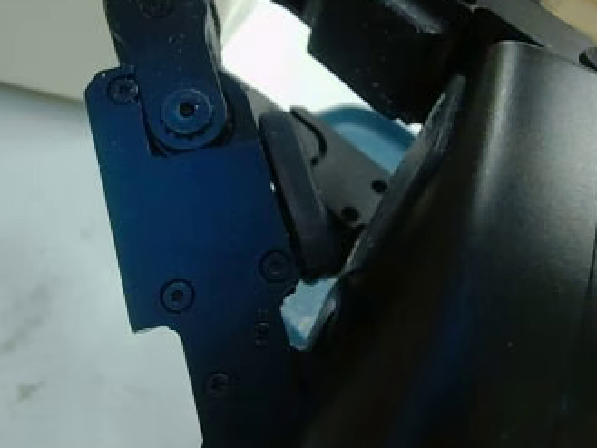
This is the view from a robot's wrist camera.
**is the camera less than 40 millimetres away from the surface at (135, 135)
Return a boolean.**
False

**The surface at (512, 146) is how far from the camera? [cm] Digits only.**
6.5

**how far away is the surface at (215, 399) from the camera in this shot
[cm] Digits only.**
7.6

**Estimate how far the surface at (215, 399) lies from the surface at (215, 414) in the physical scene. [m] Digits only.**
0.002

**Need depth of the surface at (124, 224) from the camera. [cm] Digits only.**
7.7

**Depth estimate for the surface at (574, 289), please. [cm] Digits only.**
5.7

